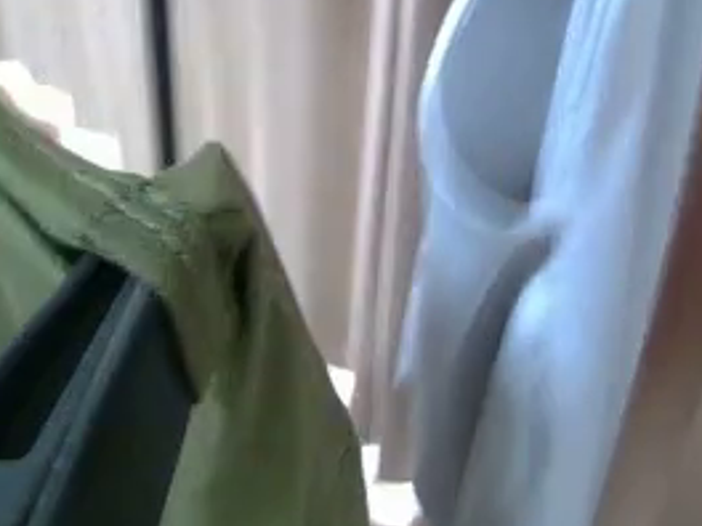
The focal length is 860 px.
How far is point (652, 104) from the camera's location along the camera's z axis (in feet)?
0.978

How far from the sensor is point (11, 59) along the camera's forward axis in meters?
1.383

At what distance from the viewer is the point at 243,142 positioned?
1.030 meters

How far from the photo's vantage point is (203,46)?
99.3 cm

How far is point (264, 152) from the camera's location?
0.998m

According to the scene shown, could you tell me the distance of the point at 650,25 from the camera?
28.2 cm

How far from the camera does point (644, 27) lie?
283 millimetres

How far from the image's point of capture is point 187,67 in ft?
3.388
